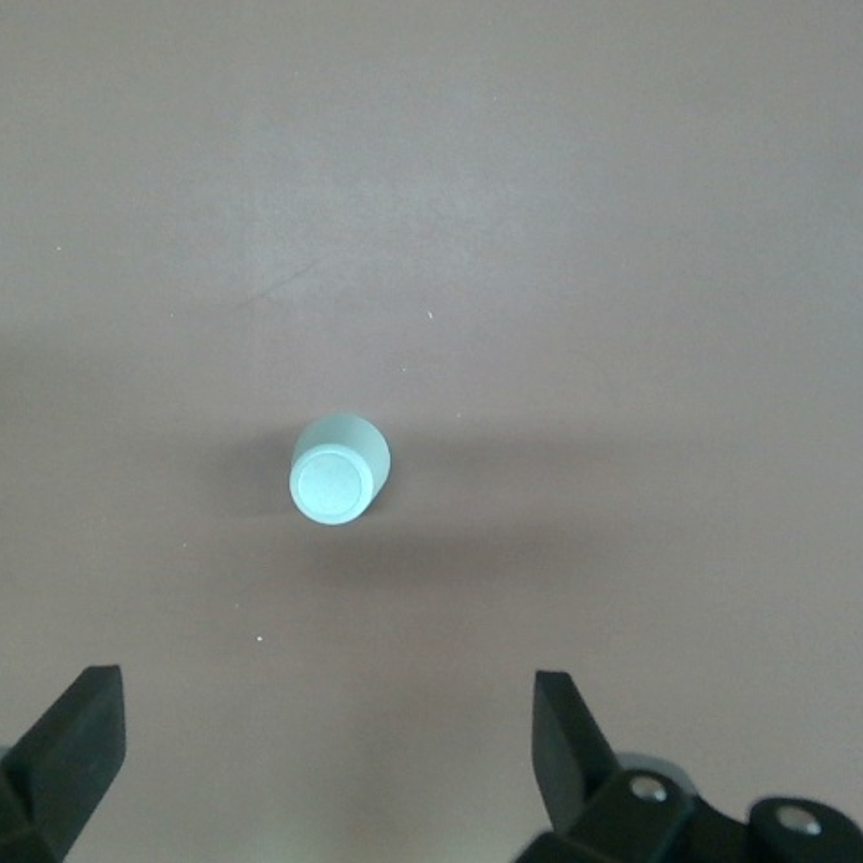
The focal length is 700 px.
The gripper's vertical error to the light blue cup at (338, 468), expressed in its own frame, is 0.002 metres up.
In the gripper's forward direction, the gap from the tips to the light blue cup at (338, 468) measures 0.304 metres.
